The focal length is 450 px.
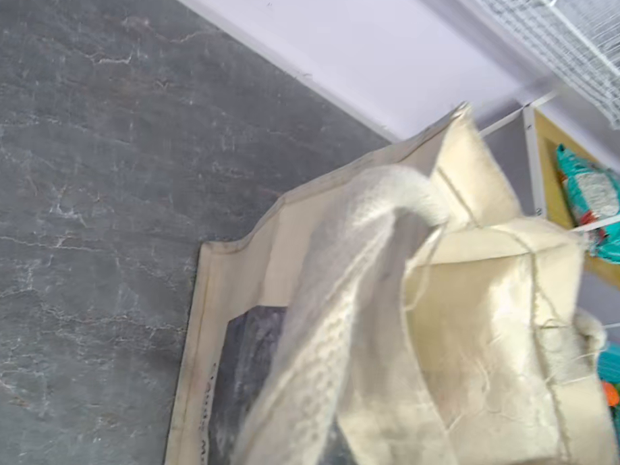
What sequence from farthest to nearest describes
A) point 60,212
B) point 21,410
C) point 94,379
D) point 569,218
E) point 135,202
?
point 569,218 → point 135,202 → point 60,212 → point 94,379 → point 21,410

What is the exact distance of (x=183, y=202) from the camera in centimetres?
48.8

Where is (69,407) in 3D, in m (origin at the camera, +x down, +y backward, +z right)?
(0.138, -0.356, -0.203)

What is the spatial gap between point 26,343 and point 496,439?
1.233 ft

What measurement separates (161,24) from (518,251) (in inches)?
18.32

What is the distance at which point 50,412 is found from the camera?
1.137ft

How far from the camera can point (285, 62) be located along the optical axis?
66.2cm

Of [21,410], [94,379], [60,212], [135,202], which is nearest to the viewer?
[21,410]

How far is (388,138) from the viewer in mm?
751

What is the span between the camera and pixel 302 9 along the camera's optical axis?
24.18 inches

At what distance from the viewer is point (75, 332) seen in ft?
1.237

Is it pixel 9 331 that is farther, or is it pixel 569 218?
pixel 569 218

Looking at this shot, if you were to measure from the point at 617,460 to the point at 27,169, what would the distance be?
1.681 feet

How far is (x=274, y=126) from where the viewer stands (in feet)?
1.991

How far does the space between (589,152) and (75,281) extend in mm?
744

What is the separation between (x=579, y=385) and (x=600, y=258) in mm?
368

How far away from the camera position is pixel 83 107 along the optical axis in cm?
45.0

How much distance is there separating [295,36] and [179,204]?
30.3 cm

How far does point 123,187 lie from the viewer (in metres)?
0.449

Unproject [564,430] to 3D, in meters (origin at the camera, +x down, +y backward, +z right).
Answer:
(0.129, -0.337, 0.173)

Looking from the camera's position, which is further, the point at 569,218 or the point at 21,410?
the point at 569,218

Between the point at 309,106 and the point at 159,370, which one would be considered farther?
the point at 309,106

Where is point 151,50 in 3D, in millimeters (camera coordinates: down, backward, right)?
(-202, -527, -191)
